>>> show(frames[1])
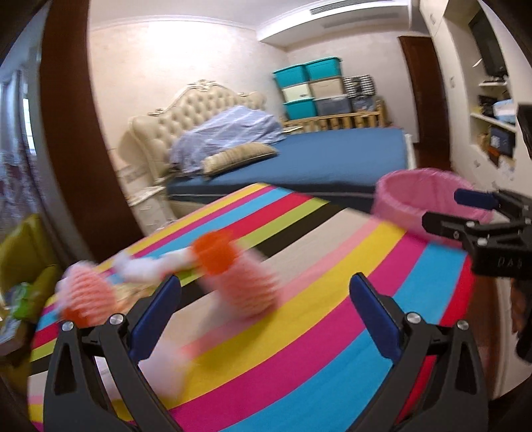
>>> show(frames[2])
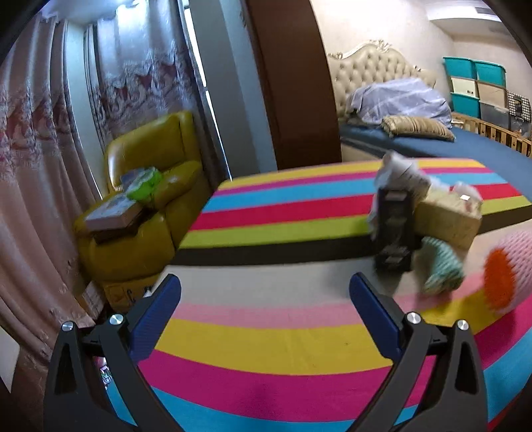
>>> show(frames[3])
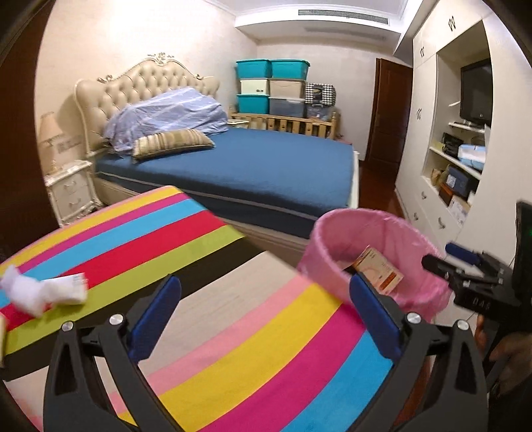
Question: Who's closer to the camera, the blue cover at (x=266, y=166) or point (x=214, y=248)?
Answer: point (x=214, y=248)

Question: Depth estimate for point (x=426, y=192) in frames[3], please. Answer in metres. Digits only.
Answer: 1.30

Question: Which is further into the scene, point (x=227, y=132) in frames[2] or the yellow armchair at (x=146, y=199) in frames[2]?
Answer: point (x=227, y=132) in frames[2]

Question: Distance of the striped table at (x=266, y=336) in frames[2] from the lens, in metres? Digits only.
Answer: 0.17

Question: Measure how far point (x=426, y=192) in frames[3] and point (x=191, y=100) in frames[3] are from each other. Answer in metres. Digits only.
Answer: 2.24

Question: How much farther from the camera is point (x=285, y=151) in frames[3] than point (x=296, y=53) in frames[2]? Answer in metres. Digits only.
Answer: 0.75

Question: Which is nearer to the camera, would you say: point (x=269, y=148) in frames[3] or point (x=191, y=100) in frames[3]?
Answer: point (x=269, y=148) in frames[3]

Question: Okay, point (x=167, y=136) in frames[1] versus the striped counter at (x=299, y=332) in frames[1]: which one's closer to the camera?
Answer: striped counter at (x=299, y=332) in frames[1]

